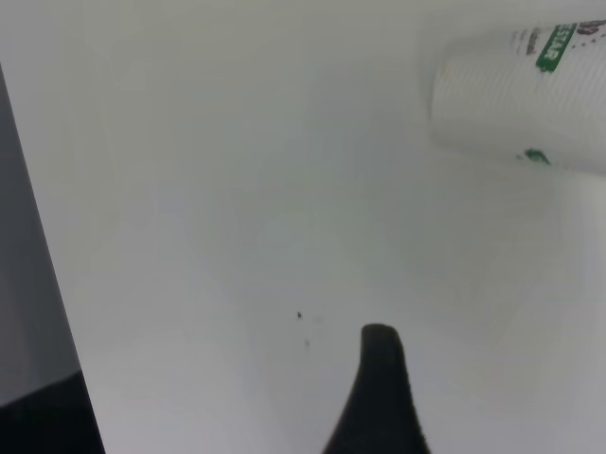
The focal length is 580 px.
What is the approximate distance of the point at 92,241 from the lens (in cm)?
50.3

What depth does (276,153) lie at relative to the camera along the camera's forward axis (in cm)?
43.4

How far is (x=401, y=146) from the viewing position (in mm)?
400

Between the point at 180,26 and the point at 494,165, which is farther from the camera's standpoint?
the point at 180,26

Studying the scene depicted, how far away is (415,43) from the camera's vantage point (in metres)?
0.39

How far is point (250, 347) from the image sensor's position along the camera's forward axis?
455 millimetres

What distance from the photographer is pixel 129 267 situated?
491 mm

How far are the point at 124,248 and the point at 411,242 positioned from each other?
243 millimetres

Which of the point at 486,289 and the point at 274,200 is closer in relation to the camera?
the point at 486,289

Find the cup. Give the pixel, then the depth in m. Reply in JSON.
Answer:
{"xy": [530, 95], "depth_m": 0.304}

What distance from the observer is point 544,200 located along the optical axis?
1.215 ft

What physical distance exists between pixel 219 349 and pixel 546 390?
0.24 metres

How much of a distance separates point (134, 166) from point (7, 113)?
7.08 inches

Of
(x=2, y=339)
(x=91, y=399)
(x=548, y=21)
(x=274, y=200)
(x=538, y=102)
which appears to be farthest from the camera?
(x=2, y=339)

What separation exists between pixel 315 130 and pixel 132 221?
0.583 ft

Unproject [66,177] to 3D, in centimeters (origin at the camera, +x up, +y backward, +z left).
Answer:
(4.9, -50.6, 21.0)

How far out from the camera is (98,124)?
0.49 m

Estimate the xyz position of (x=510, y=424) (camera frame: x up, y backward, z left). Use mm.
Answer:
(-126, -386, -133)
